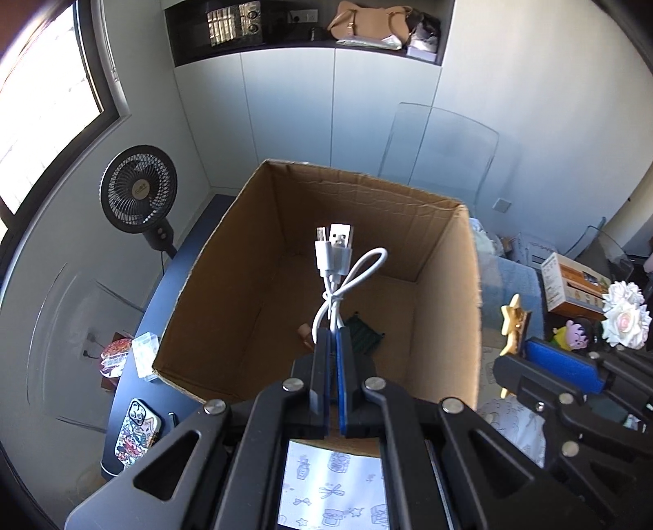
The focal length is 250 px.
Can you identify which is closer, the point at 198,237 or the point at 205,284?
the point at 205,284

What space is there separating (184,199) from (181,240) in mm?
266

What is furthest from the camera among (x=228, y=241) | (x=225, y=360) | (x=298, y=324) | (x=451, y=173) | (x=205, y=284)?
(x=451, y=173)

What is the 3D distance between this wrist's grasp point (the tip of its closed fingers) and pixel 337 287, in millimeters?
26

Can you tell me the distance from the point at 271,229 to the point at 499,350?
47.9cm

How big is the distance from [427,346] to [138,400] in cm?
51.9

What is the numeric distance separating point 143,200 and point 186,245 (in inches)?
7.69

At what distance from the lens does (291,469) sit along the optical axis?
29.7 centimetres

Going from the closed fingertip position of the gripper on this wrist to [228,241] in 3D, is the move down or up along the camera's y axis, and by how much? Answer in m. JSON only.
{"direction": "up", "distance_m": 0.068}

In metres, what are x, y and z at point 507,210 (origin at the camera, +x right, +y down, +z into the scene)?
(1.009, -0.341, 1.161)

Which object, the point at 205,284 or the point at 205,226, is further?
the point at 205,226

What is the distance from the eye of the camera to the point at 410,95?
820 millimetres

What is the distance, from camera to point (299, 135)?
1.12 meters

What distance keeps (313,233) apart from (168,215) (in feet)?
4.08

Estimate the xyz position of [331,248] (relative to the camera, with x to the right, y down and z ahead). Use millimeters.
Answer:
(-1, -11, 127)

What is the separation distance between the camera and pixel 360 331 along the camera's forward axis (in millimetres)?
394

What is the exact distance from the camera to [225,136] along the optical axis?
117.2cm

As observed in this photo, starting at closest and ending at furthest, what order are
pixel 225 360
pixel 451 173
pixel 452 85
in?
pixel 225 360, pixel 452 85, pixel 451 173

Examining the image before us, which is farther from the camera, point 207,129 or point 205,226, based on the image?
point 207,129

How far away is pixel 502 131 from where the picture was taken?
2.649ft

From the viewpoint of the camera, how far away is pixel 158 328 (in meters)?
0.40

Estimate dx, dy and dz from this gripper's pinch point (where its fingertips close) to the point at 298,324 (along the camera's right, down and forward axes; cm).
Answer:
(-5.7, 5.5, 27.4)

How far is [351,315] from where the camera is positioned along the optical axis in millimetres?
416

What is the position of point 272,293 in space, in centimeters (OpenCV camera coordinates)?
(-10.6, 4.2, 43.2)

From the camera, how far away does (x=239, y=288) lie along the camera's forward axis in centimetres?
32.3

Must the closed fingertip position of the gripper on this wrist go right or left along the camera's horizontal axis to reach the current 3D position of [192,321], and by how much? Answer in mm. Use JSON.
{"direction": "left", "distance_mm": 143}

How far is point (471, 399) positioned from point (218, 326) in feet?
0.92
